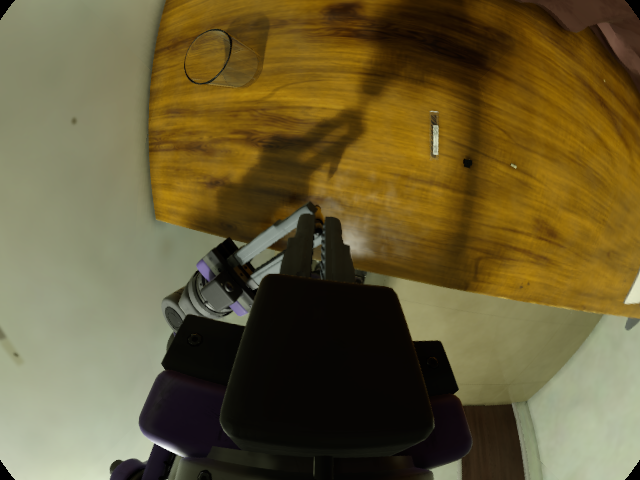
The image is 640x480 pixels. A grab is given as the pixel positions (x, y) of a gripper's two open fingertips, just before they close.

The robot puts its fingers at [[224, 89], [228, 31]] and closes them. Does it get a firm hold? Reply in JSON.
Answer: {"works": true}

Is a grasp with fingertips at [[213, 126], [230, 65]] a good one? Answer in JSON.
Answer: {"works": false, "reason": "slips"}

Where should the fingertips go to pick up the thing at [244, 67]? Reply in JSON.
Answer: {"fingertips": [[206, 89], [234, 32]]}

